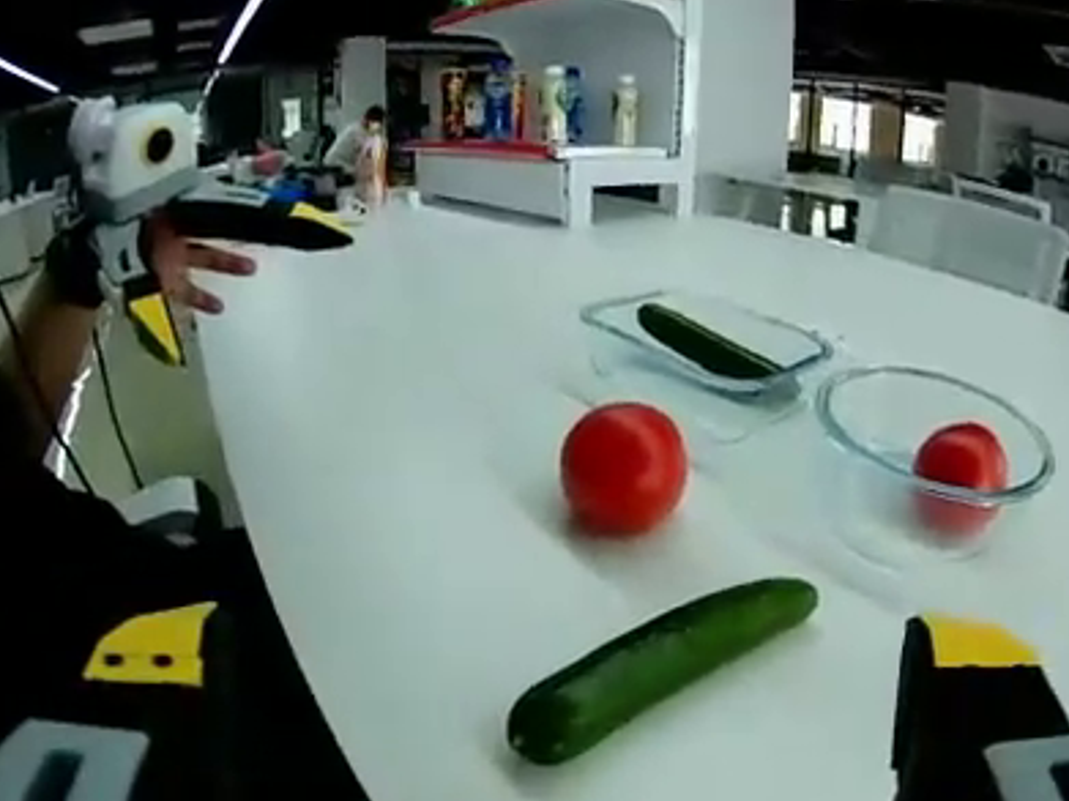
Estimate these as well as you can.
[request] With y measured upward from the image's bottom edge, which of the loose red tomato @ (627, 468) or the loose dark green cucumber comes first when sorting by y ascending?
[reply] The loose dark green cucumber.
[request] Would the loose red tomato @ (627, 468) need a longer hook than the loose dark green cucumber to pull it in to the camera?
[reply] Yes.
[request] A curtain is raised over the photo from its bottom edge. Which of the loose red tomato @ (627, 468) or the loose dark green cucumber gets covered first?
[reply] The loose dark green cucumber.
